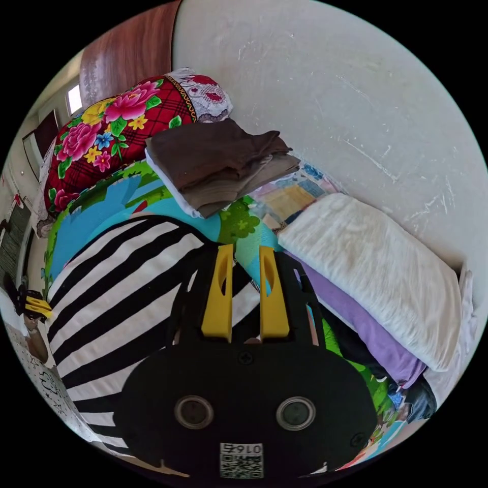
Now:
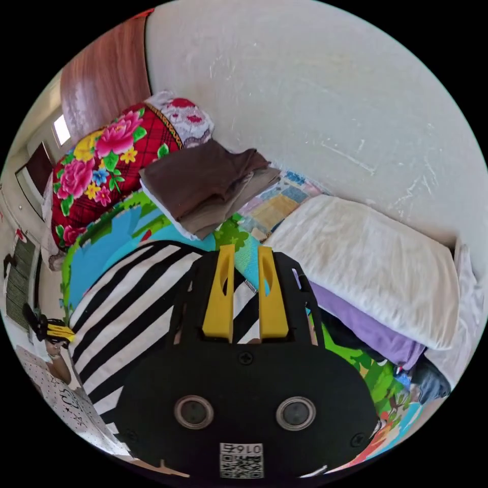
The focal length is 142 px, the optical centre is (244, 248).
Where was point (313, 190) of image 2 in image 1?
[330, 188]
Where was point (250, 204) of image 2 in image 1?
[264, 188]
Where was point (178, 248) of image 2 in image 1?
[175, 226]
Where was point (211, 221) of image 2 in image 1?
[220, 198]
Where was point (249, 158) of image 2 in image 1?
[271, 140]
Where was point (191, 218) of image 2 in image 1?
[197, 191]
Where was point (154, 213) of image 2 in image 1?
[154, 184]
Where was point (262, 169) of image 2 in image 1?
[281, 154]
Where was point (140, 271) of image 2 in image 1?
[127, 250]
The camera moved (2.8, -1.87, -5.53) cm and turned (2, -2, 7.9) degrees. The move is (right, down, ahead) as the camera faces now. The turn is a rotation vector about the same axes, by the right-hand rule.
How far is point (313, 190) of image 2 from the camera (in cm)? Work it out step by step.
In image 1: (330, 188)
Lens distortion: too large to triangulate
Depth by eye: about 47.9 cm
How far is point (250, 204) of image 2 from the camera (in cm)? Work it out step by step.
In image 1: (264, 188)
Lens distortion: small
Without the rotation = (264, 188) rotated by (-2, 2, -7.9) degrees = (261, 191)
Shift in y = 191 - 204 = -13 px
Pixels from centre = 191 - 248 = -57 px
Depth = (focal length * move down - pixels from centre * move ahead) / shift = (142 * (-1.87) - (-57) * (-5.53)) / (-13) = (-265.54 - 315.21) / (-13) = -580.75 / (-13) = 44.7 cm
